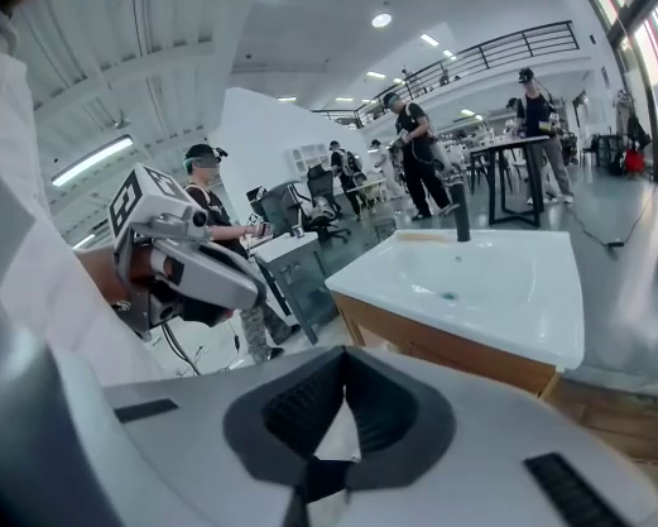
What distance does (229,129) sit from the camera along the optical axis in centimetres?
265.6

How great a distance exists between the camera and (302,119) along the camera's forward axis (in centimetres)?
370.6

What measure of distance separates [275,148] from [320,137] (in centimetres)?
134.6

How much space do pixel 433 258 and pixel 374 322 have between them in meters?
0.261

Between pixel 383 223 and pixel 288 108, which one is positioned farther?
pixel 288 108

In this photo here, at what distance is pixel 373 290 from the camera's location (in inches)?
19.14

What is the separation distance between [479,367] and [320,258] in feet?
3.868

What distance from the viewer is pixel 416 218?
2483 mm

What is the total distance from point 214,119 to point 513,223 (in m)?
4.001

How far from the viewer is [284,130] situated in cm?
342.5

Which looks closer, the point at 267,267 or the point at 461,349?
the point at 461,349

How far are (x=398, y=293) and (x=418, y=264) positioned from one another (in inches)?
6.32

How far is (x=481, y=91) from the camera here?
2.773 m

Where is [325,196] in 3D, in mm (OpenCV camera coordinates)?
(-64, -945, 2608)

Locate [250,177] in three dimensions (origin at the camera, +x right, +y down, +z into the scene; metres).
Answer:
(-1.351, -1.432, 2.975)

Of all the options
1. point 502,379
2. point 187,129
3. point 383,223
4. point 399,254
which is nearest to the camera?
point 502,379

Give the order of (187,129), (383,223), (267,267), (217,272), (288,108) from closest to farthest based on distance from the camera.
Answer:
(217,272), (267,267), (383,223), (187,129), (288,108)

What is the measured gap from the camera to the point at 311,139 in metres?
3.873

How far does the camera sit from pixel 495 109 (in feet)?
9.271

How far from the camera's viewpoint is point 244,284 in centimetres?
14.8

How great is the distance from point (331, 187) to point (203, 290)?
2.615m

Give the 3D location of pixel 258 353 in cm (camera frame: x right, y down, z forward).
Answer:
(-57.4, 72.0, 144.5)

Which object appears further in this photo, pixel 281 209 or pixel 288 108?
pixel 288 108
